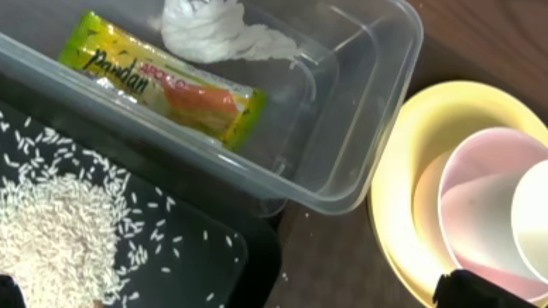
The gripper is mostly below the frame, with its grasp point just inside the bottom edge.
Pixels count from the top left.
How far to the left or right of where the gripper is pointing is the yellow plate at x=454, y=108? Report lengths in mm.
Right 182 millimetres.
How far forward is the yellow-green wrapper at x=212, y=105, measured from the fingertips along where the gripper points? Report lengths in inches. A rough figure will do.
9 inches.
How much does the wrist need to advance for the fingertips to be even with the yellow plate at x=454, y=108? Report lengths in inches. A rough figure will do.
11 inches.
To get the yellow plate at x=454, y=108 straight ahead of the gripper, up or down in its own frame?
Down.
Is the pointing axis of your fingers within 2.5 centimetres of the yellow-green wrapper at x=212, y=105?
No.
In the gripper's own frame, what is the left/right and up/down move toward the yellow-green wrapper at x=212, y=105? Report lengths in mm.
Left 10 millimetres and down 46 millimetres.
